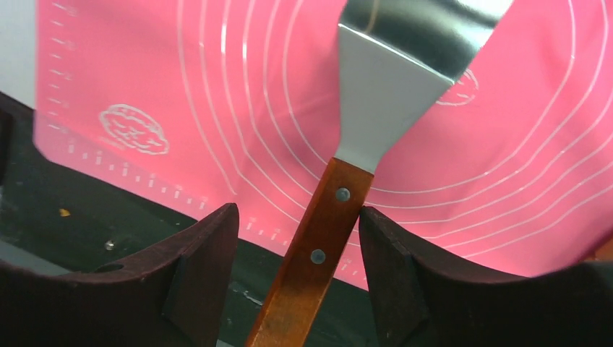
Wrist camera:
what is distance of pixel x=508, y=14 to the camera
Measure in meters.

0.149

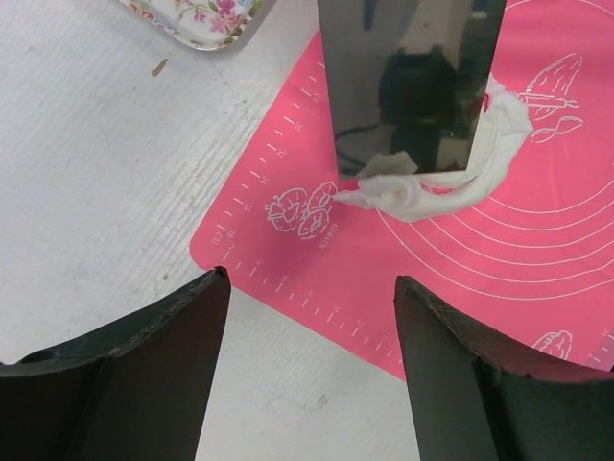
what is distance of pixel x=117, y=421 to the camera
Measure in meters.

0.074

